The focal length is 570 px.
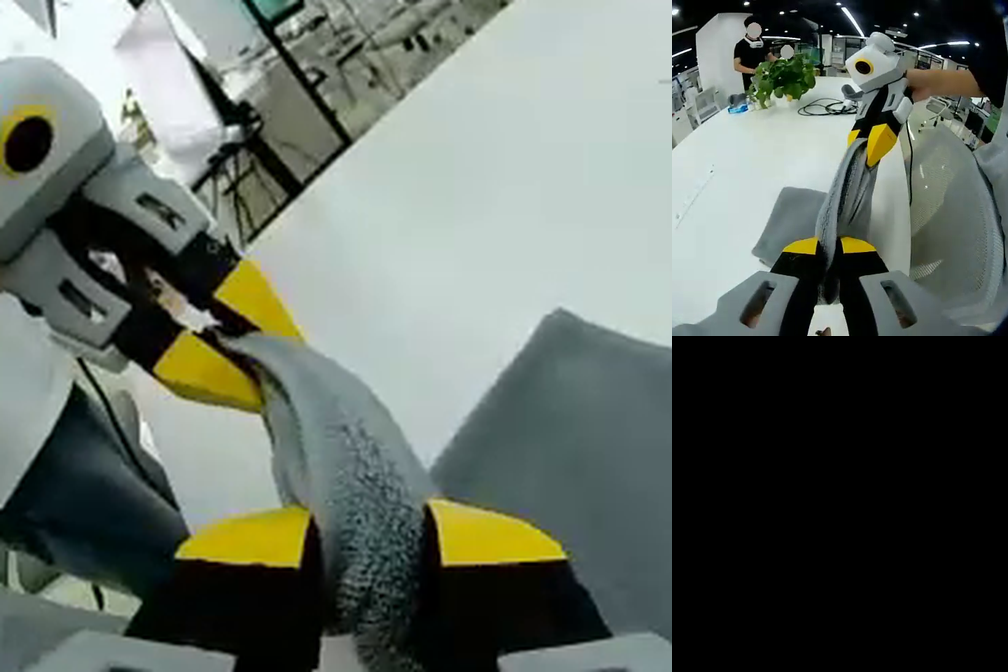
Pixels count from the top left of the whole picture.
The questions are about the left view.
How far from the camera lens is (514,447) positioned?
12.41 inches

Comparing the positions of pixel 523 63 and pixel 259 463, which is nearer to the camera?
pixel 259 463

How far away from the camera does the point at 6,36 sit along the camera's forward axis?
3.589 meters

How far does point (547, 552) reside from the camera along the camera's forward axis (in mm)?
88

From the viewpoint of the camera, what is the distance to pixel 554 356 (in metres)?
0.337

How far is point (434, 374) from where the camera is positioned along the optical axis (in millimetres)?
400

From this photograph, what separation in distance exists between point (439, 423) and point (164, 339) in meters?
0.210

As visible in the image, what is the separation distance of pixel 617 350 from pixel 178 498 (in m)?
0.385

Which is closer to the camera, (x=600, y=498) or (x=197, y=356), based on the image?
(x=197, y=356)

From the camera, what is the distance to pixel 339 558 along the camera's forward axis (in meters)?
0.100

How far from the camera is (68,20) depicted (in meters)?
3.802

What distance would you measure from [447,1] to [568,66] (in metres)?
2.776

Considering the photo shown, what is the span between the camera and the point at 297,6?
69.21 inches

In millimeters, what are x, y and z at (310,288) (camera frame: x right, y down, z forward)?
(-27, -50, 600)

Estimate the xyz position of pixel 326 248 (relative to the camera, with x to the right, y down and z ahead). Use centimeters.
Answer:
(-1.1, -9.9, 64.2)

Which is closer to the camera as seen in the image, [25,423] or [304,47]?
[25,423]

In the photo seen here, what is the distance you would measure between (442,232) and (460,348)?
0.157 metres

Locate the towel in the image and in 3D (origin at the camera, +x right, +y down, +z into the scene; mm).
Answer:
(595, 460), at (135, 70, 275)
